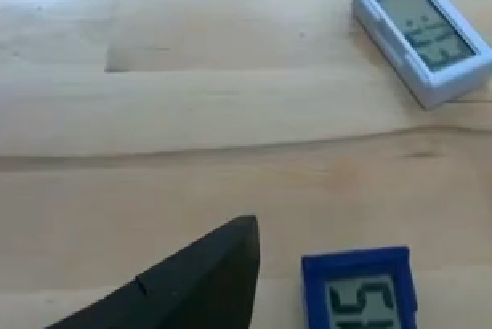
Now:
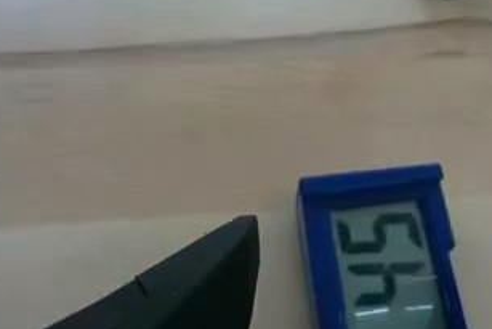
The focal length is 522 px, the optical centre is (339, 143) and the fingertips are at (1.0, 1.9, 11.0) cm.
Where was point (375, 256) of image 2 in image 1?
[357, 316]
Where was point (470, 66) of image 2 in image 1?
[440, 165]
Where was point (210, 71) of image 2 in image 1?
[239, 171]
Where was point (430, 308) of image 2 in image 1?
out of view
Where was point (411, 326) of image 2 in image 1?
out of view
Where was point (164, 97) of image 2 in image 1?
[204, 191]
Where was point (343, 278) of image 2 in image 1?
out of view
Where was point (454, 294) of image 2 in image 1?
out of view
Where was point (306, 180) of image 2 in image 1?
[307, 258]
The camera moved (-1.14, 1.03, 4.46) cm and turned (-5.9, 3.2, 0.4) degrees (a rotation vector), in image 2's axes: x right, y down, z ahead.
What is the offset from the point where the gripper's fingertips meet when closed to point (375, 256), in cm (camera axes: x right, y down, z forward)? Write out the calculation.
In image 1: (357, 316)
Lens distortion: small
Without the rotation = (357, 316) rotated by (5.9, -3.2, -0.4) degrees = (329, 258)
Shift in x = 329 − 375 = -46 px
Pixels from centre = 329 − 339 = -10 px
Depth = (focal length × move right − pixels from centre × move ahead) ÷ shift = (522 × (-1.14) − (-10) × 4.46) ÷ (-46) = (-595.08 − (-44.6)) ÷ (-46) = -550.48 ÷ (-46) = 12.0 cm
Right of the camera = (x − centre x) × depth ÷ focal length = (375 − 339) × 12.0 ÷ 522 = 0.8 cm
Down from the camera = (y − centre y) × depth ÷ focal length = (256 − 143) × 12.0 ÷ 522 = 2.6 cm
From the fingertips = (right, down, depth) − fingertips = (0.8, 2.6, 12.0) − (1.0, 1.9, 11.0) = (-0.2, 0.7, 1.0) cm
Is that point where the fingertips would close? maybe
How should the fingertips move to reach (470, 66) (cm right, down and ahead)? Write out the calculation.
In image 1: (440, 165)
Lens distortion: small
Without the rotation = (440, 165) rotated by (5.9, -3.2, -0.4) degrees = (410, 111)
Shift in x = 410 − 470 = -60 px
Pixels from centre = 410 − 339 = 71 px
Depth = (focal length × move right − pixels from centre × move ahead) ÷ shift = (522 × (-1.14) − 71 × 4.46) ÷ (-60) = (-595.08 − 316.66) ÷ (-60) = -911.74 ÷ (-60) = 15.2 cm
Right of the camera = (x − centre x) × depth ÷ focal length = (470 − 339) × 15.2 ÷ 522 = 3.8 cm
Down from the camera = (y − centre y) × depth ÷ focal length = (66 − 143) × 15.2 ÷ 522 = -2.2 cm
From the fingertips = (right, down, depth) − fingertips = (3.8, -2.2, 15.2) − (1.0, 1.9, 11.0) = (2.8, -4.1, 4.2) cm
Is that point where the fingertips would close? no
